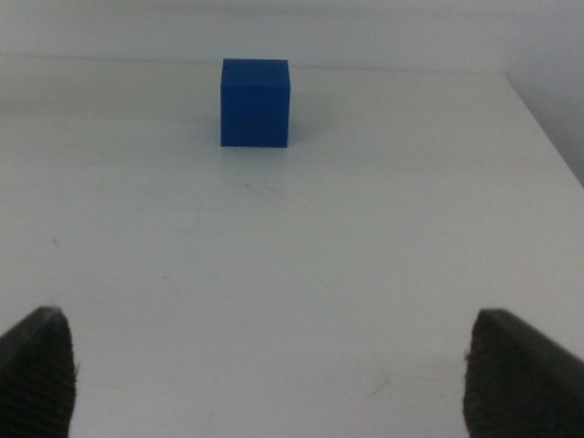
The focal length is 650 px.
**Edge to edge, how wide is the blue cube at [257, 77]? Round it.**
0.05 m

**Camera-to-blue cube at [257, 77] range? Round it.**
0.48 m

